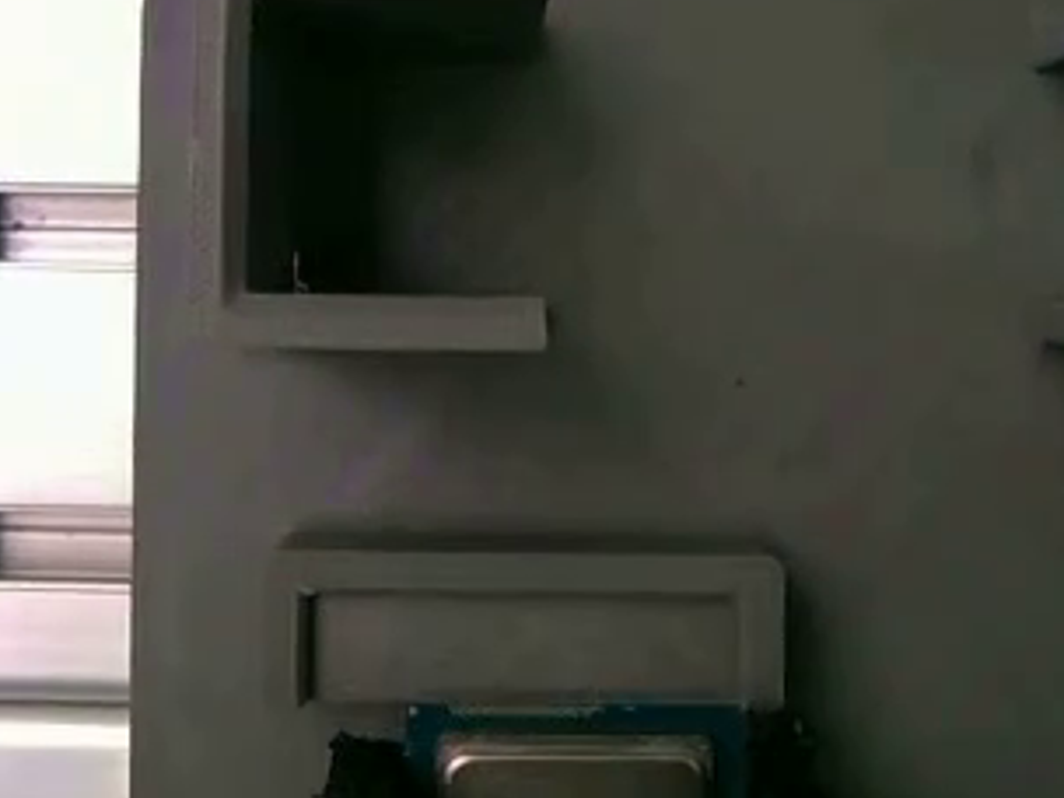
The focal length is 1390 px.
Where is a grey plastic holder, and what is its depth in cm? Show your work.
Position in the image: (488, 628)
Endpoints: (274, 626), (781, 629)
Apparent size = √((781 − 274)² + (629 − 626)²) = 507 px
Real size ≈ 5.7 cm
Depth = focal length × real size ÷ apparent size = 1390 × 5.7 ÷ 507 = 15.6 cm
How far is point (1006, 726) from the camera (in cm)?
16.6
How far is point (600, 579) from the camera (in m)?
0.155
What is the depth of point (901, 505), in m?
0.166
